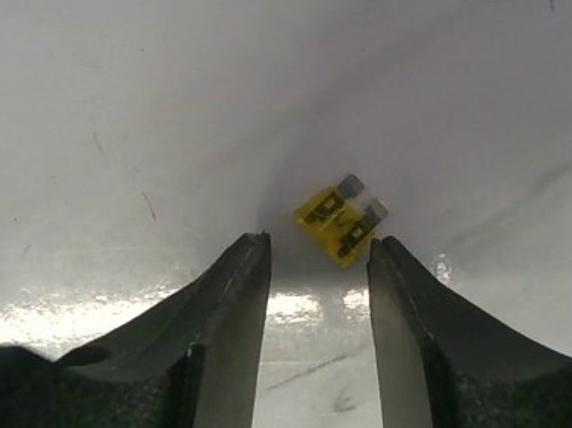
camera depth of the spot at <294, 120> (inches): 6
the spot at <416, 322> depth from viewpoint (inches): 3
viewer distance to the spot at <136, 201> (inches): 6
